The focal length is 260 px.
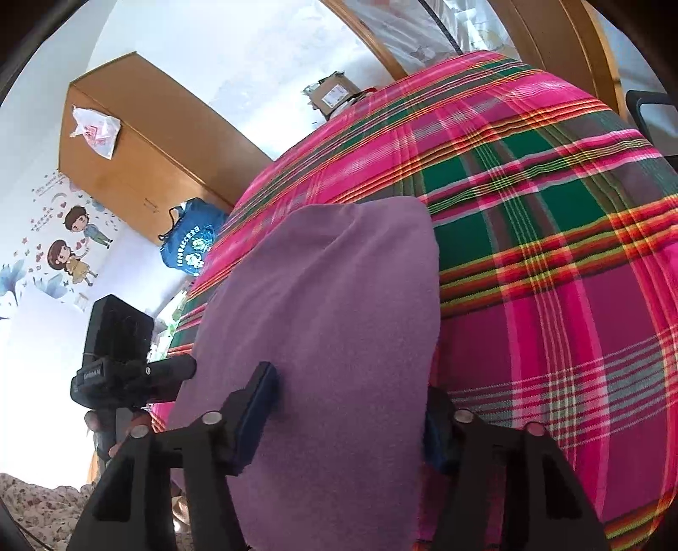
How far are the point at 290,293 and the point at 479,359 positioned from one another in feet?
0.341

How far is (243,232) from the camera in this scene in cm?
46.0

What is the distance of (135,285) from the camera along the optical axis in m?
1.411

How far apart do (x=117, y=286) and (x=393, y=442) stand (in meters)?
1.935

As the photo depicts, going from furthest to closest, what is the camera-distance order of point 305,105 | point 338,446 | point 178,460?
point 305,105 → point 338,446 → point 178,460

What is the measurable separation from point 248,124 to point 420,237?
171.0 centimetres

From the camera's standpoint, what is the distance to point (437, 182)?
7.14 inches

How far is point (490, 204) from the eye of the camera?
0.457 feet

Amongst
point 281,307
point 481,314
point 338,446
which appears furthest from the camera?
point 281,307

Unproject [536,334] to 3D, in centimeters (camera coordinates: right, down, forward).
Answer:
(9.0, 1.6, 9.0)

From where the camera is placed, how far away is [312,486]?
0.087 meters

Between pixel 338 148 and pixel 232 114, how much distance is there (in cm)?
143.2

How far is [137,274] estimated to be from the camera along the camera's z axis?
1.435m

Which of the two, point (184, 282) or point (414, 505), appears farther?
point (184, 282)

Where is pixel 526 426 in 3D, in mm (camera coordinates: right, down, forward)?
(64, 43, 62)

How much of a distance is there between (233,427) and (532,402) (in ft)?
0.378

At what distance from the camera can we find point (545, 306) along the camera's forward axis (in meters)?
0.092

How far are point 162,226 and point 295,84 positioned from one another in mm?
1196

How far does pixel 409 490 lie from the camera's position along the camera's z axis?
0.242 ft

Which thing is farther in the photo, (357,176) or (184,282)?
(184,282)

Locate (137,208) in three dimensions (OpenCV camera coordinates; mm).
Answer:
(-1272, -573, 1230)

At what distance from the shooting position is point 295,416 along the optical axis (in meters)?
0.105
